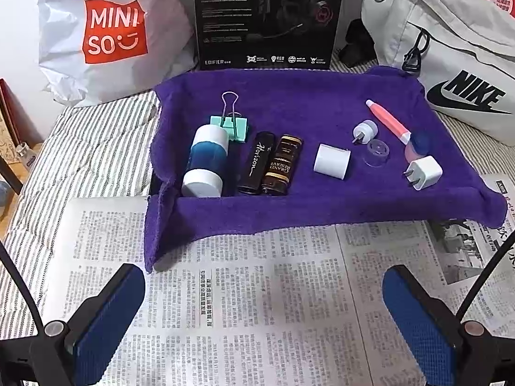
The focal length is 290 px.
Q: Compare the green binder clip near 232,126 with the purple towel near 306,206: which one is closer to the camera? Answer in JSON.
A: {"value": "purple towel"}
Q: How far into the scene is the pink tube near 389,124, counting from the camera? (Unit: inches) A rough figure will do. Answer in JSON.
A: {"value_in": 13}
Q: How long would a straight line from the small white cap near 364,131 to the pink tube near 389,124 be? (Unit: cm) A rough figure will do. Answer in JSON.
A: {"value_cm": 6}
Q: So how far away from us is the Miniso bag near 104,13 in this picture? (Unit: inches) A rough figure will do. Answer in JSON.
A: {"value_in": 10}
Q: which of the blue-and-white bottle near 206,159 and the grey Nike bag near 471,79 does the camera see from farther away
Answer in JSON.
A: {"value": "grey Nike bag"}
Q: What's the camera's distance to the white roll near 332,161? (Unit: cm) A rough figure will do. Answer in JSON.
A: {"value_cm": 27}
